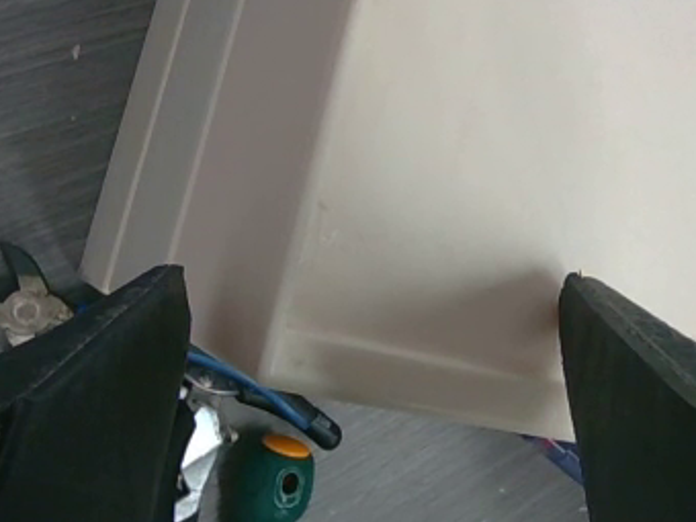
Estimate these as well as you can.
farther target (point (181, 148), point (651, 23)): point (181, 148)
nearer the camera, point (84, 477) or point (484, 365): point (84, 477)
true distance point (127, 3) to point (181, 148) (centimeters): 16.1
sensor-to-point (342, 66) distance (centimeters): 12.9
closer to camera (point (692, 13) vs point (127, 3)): point (692, 13)
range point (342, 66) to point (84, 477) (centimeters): 7.1
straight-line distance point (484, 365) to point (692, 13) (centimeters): 8.8
